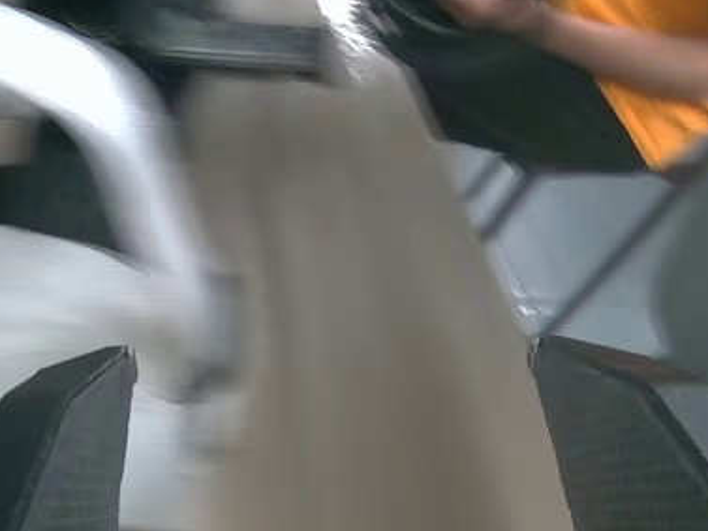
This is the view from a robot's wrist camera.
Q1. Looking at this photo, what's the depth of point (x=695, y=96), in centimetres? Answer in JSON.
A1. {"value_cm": 108.1}

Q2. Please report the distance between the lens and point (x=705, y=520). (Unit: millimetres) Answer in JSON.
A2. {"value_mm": 66}

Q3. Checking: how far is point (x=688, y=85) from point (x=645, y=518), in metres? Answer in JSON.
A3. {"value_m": 1.116}

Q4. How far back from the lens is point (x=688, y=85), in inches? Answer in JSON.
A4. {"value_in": 42.3}

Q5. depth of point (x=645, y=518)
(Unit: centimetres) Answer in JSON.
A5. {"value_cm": 7.4}

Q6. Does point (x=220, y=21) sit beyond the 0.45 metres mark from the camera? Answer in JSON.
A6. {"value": false}

